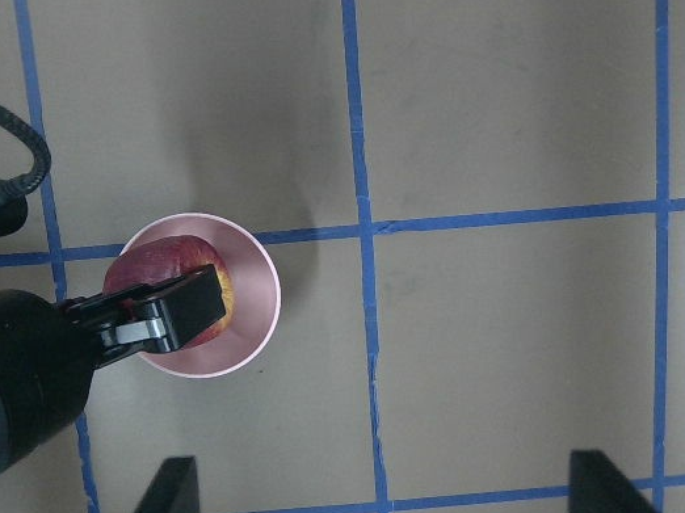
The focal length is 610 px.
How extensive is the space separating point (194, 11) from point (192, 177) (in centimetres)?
12.2

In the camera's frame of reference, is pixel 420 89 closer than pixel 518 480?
Yes

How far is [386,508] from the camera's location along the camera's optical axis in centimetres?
51.8

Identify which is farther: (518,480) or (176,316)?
(518,480)

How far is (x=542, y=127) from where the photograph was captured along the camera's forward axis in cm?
46.7

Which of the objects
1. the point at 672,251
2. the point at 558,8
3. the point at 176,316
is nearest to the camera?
the point at 176,316

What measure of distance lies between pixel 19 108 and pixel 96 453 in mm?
281

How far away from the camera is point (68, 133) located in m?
0.456

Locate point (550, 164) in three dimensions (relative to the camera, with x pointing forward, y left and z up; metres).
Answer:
(0.472, -0.161, 0.071)

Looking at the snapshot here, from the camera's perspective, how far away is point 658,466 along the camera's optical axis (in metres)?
0.519

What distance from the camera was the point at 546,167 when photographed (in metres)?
0.473

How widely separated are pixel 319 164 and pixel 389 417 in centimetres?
21.4

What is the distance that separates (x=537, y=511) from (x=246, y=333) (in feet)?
0.961

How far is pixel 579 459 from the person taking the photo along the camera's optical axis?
144mm

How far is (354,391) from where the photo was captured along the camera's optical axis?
499 millimetres

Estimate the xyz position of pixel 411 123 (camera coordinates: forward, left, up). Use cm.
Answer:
(46.4, -5.2, 10.1)

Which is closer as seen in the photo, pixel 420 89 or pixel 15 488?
pixel 420 89

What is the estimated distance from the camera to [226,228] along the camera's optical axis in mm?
430

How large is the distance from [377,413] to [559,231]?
0.207m

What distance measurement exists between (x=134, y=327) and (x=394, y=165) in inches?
9.75

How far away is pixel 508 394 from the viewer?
0.503 meters

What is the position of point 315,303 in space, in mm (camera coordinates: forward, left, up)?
(485, 21, -38)

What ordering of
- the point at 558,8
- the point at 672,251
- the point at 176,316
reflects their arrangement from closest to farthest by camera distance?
1. the point at 176,316
2. the point at 558,8
3. the point at 672,251
